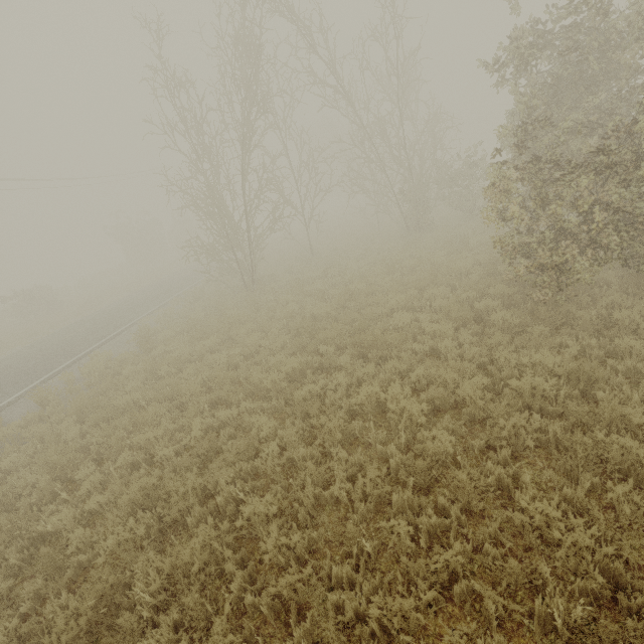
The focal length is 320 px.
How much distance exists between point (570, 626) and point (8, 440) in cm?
1233

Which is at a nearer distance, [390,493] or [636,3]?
[390,493]

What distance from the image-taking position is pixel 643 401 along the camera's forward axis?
4758mm

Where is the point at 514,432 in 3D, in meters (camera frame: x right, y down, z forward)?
(2.78, 1.59, 4.65)

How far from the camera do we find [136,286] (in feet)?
98.8

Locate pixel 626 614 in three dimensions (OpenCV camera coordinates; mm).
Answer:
(2749, 2640, 2908)

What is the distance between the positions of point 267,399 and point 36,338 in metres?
20.3

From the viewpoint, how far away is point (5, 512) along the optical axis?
5707 millimetres

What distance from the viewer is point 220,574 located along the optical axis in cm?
423

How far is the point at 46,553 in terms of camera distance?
4.67m

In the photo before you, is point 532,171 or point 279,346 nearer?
point 532,171

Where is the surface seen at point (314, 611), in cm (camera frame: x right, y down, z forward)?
(-8, 323, 359)

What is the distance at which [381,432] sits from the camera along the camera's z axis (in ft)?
19.0

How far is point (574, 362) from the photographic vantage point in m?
5.24

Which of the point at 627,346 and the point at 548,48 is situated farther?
the point at 548,48

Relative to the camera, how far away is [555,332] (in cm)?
718

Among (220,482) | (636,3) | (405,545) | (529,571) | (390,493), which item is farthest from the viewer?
(636,3)

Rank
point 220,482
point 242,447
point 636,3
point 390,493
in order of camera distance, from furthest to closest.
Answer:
point 636,3 > point 242,447 > point 220,482 > point 390,493

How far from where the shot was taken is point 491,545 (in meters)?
3.52

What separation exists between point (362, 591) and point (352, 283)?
36.1 ft

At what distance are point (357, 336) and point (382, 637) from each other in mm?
5656

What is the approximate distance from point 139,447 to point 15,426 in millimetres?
4897
